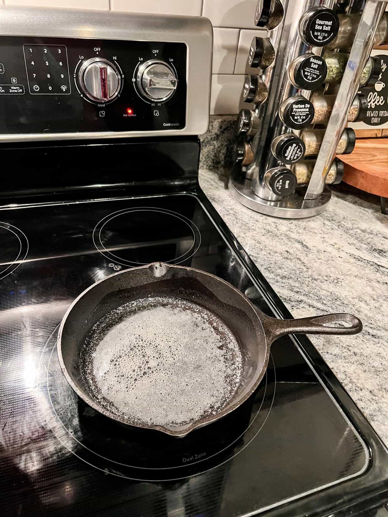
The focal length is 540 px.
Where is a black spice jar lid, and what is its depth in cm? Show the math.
Location: (319, 26)
Edge pixels: (305, 42), (332, 11)
Size in the image = √((332 - 305)² + (42 - 11)²) = 41 px
True size ≈ 4.8 cm
Distance from the camera = focal length · true size / size in the image = 540 · 4.8 / 41 = 63.2 cm
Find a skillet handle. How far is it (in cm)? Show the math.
Location: (312, 326)
Edge pixels: (264, 328), (361, 323)
Size in the image = √((361 - 264)² + (328 - 323)²) = 97 px
True size ≈ 9.3 cm
Distance from the camera = focal length · true size / size in the image = 540 · 9.3 / 97 = 51.8 cm
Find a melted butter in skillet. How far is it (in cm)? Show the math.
Location: (161, 362)
Edge pixels: (80, 358), (242, 365)
Size in the image = √((242 - 80)² + (365 - 358)²) = 162 px
True size ≈ 15.7 cm
Distance from the camera = focal length · true size / size in the image = 540 · 15.7 / 162 = 52.3 cm
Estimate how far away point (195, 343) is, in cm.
55.3
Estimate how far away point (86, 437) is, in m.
0.475
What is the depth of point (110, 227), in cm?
73.6
